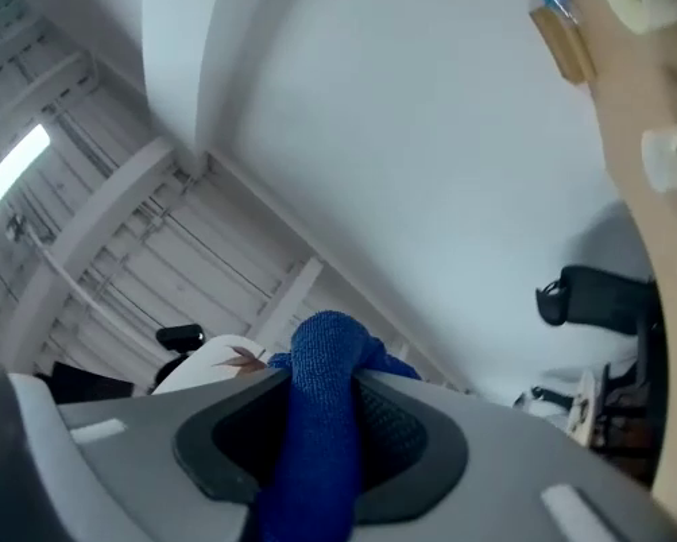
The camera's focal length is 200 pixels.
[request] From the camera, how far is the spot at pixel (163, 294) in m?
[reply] The depth is 1.31 meters.
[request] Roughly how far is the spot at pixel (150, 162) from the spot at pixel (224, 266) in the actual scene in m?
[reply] My estimate is 1.02 meters.
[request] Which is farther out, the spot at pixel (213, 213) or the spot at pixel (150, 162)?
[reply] It would be the spot at pixel (213, 213).
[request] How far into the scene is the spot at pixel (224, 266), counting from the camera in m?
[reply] The depth is 1.62 meters.
